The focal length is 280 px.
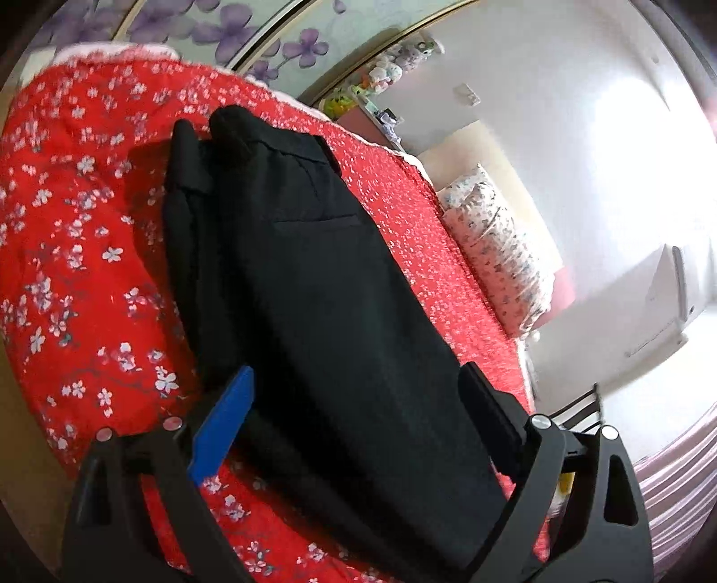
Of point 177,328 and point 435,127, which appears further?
point 435,127

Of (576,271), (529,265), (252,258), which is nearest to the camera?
(252,258)

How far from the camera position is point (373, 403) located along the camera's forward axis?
0.139 meters

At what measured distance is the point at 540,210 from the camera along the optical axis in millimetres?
1596

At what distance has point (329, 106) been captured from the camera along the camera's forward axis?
5.272ft

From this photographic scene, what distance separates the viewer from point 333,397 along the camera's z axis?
0.128 meters

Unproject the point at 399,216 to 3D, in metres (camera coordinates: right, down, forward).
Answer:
(0.094, -0.174, 0.607)

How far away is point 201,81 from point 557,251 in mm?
2158

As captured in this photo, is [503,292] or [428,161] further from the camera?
[428,161]

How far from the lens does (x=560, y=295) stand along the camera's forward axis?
167.4 centimetres

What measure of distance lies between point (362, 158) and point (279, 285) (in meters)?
0.565

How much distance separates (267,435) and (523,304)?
1294 mm

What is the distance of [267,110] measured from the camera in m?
0.286

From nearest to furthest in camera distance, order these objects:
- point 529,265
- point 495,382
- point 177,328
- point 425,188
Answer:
point 177,328 < point 495,382 < point 529,265 < point 425,188

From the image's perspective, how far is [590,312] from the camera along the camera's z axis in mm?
1672

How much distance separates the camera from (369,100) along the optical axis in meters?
1.522

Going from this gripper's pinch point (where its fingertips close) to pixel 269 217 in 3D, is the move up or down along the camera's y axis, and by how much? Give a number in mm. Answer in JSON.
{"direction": "up", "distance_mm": 80}

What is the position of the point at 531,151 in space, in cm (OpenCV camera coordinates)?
(121.5, -99.7, 147.1)

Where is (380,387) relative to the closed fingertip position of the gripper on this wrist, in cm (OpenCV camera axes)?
(1.2, 1.7, 1.5)

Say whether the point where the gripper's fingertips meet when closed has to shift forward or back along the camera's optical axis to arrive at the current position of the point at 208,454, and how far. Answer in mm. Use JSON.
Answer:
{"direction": "back", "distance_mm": 67}

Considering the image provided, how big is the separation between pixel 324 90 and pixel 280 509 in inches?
88.23

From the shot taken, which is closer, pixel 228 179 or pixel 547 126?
pixel 228 179

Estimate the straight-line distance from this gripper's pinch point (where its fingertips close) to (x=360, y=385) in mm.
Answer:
17

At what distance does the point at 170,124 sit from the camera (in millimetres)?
141

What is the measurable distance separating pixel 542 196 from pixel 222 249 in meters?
2.093

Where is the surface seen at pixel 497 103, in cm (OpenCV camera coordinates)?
(98.3, -133.7, 142.3)

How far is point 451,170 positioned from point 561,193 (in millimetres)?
868
